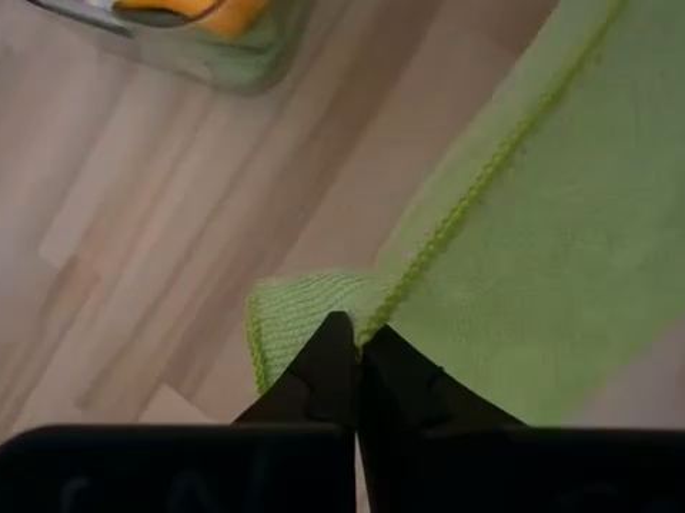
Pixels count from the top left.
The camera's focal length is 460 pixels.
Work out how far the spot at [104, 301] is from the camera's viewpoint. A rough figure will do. 28 cm
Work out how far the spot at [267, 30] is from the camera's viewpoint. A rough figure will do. 24 cm
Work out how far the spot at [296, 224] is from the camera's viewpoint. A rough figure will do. 27 cm
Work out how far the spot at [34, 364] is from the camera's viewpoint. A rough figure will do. 29 cm
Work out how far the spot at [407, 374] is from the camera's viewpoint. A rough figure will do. 8 cm
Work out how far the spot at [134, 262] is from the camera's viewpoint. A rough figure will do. 28 cm
